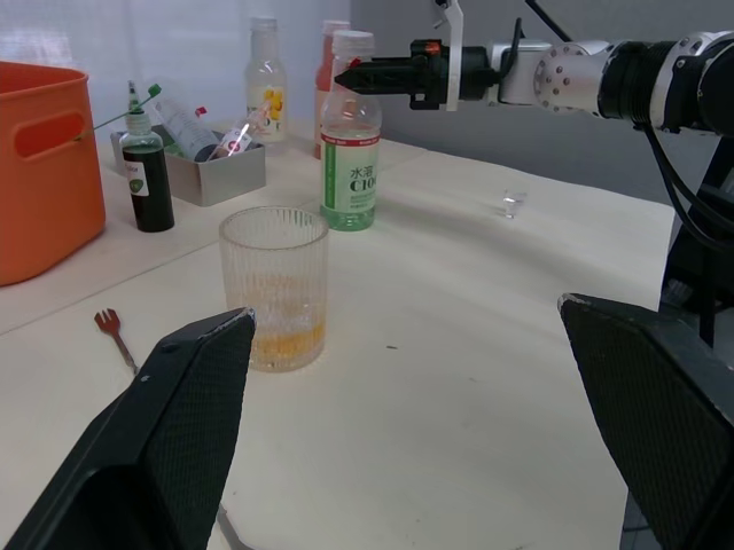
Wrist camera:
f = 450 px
<question>Estimate the distance between the camera and the bottle at pixel 141,143.</question>
<answer>Approx. 43.2 cm</answer>
<question>distance from the bottle at pixel 141,143 to the cap at pixel 358,42?</question>
<answer>Approx. 22.8 cm</answer>
<question>What is the depth value of the cap at pixel 358,42?</question>
<answer>Approx. 41.4 cm</answer>
